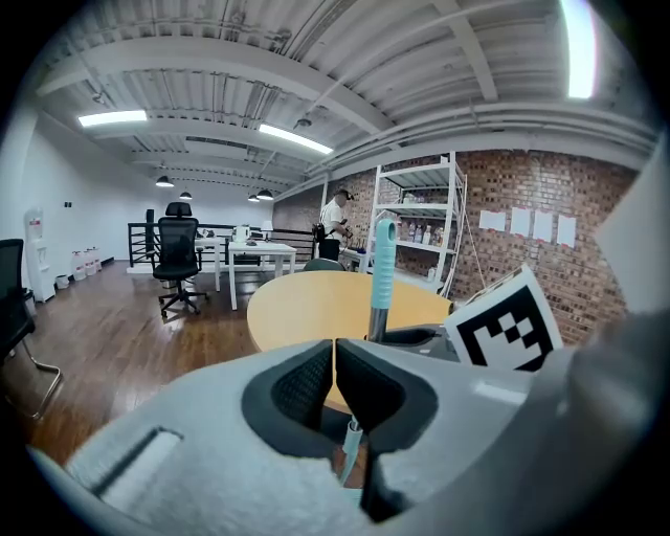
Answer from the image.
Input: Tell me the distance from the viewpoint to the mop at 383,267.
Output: About 17.1cm
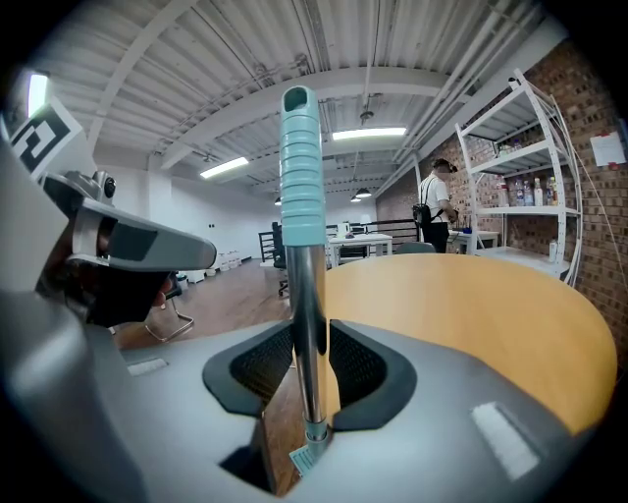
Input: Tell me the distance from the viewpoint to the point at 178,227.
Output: About 279.0cm
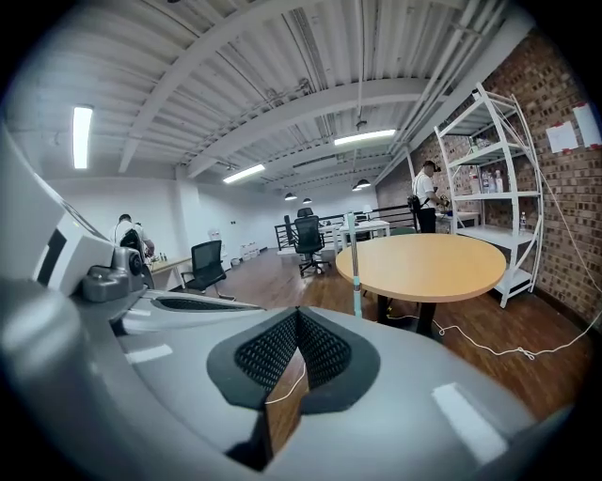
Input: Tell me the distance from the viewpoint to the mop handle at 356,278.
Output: About 52.2cm
